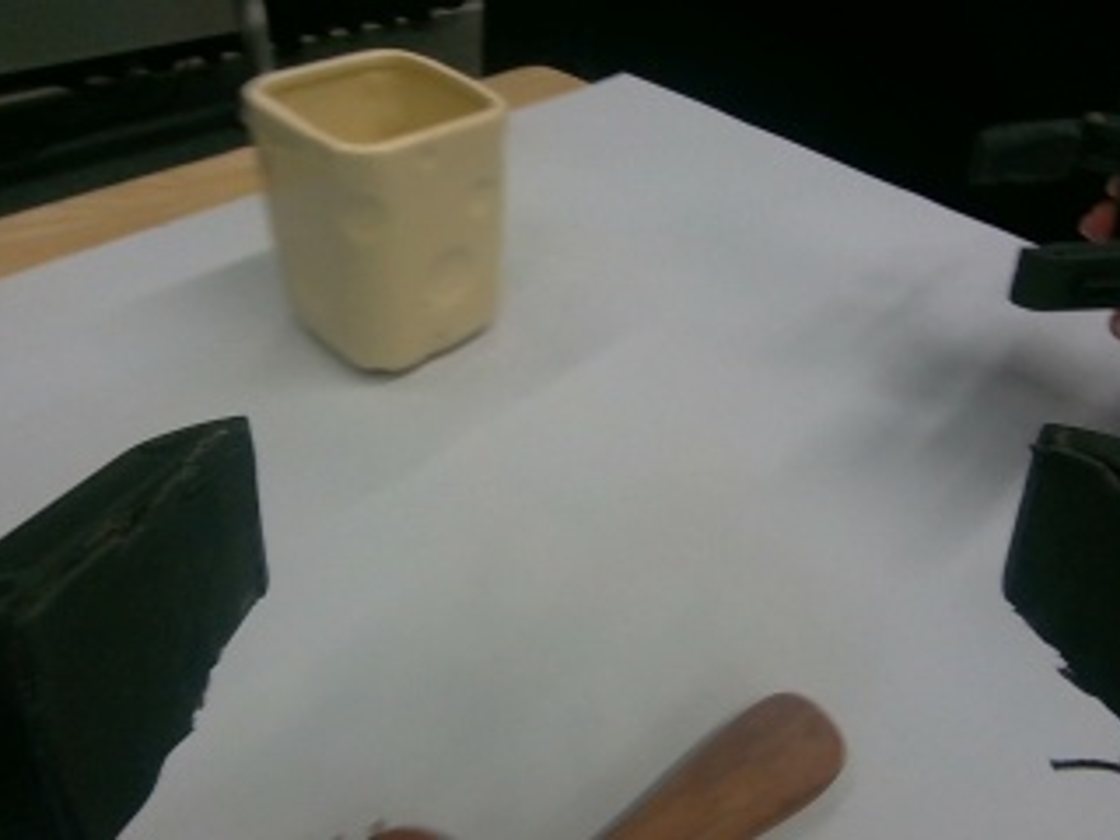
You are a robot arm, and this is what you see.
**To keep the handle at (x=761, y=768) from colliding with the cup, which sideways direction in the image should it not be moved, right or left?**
left

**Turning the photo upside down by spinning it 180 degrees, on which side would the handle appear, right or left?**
left

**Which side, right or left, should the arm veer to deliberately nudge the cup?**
left

